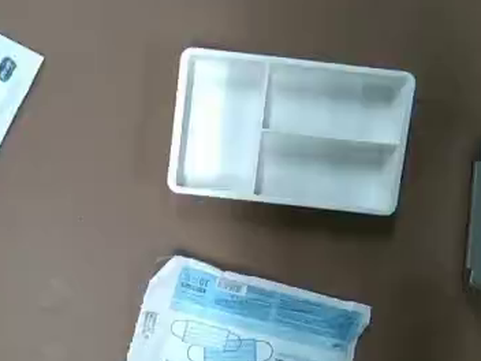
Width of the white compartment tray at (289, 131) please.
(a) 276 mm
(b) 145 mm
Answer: b
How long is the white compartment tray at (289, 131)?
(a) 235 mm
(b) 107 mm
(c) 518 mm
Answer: a
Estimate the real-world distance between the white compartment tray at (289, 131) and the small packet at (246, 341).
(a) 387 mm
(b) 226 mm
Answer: b
